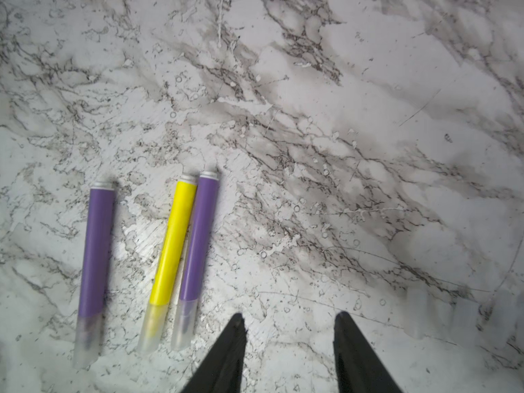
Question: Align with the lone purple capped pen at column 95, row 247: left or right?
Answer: left

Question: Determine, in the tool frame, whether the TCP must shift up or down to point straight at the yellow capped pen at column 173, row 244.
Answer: down

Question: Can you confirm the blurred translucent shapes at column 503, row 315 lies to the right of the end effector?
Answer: yes

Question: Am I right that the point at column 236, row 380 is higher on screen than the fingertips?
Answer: no

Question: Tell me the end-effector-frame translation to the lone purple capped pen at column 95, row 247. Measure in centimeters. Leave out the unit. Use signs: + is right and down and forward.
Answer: (-15.6, 2.5, 8.1)

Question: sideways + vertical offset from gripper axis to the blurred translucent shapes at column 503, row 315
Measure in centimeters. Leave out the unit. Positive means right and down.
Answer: (18.9, 9.1)

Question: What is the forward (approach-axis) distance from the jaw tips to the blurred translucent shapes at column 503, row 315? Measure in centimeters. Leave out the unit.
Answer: 7.9

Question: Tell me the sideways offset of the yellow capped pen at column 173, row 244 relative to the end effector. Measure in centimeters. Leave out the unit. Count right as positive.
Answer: -9.7

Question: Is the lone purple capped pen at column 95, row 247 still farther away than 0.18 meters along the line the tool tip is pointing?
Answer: no

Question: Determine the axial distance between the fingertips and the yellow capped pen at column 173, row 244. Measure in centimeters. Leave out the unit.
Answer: 8.6

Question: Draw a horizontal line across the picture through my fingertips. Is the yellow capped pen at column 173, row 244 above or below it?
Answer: above

